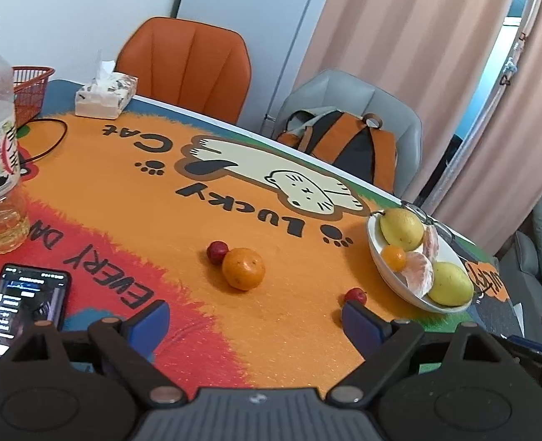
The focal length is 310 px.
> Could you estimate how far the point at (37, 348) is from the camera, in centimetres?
From the viewpoint of this photo, the point at (37, 348) is 7.0 cm away.
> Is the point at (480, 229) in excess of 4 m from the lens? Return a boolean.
false
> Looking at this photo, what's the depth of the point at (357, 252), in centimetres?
In this image, the depth of the point at (357, 252) is roughly 43.5 cm.
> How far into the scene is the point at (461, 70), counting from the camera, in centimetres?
The point at (461, 70) appears at a camera distance of 129.6 cm.
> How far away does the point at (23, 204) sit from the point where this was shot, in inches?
The estimated depth of the point at (23, 204) from the camera is 9.4 in.
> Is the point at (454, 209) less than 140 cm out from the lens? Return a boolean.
false
